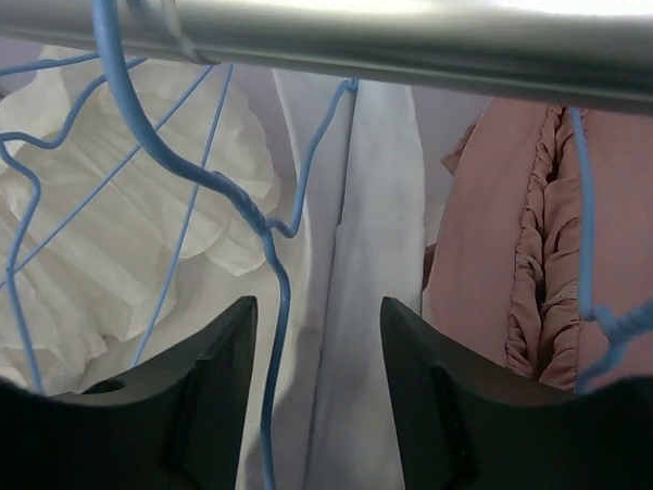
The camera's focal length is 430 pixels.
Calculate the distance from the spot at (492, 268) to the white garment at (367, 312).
7 centimetres.

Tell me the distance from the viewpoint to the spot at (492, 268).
21 centimetres.

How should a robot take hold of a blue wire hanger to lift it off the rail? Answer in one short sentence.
Grip the wire firmly near the twisted neck and lift the hook up and clear of the rail.

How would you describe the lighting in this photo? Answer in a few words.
Rather dim and muted

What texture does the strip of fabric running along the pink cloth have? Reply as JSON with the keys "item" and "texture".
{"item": "strip on pink cloth", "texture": "gathered and ruffled"}

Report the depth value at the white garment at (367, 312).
18 centimetres.

